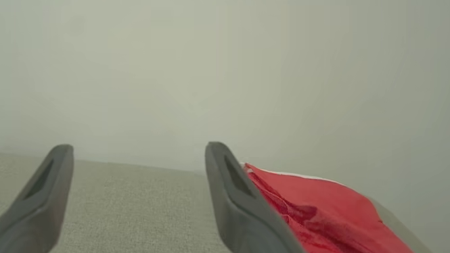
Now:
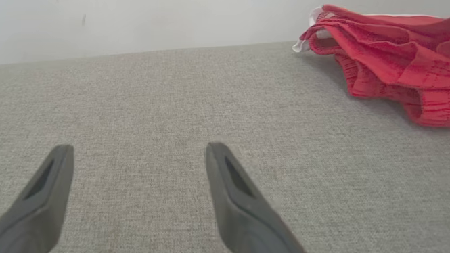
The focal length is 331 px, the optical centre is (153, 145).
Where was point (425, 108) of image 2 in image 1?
out of view
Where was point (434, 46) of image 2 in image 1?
[302, 220]
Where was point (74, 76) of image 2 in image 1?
hidden
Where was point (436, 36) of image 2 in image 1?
[305, 213]
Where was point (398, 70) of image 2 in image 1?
hidden
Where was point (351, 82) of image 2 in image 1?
hidden
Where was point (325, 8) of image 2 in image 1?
[246, 167]
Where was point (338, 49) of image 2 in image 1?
hidden
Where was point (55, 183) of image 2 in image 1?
on the gripper
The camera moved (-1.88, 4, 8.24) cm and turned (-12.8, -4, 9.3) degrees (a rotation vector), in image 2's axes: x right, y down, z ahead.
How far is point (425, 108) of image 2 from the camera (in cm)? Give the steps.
In image 1: out of view, so can't triangulate
Depth by eye ≈ 19.9 cm
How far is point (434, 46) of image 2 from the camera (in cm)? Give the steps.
In image 1: (302, 220)
Lens distortion: too large to triangulate
Depth by eye ≈ 19.9 cm
